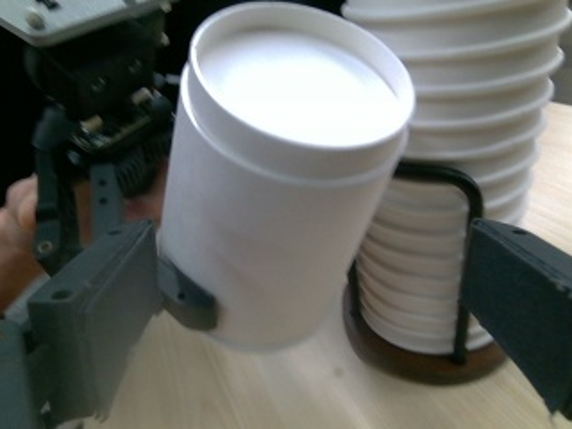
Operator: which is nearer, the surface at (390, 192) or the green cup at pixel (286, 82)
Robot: not in this picture
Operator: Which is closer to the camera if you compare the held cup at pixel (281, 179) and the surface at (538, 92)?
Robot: held cup at pixel (281, 179)
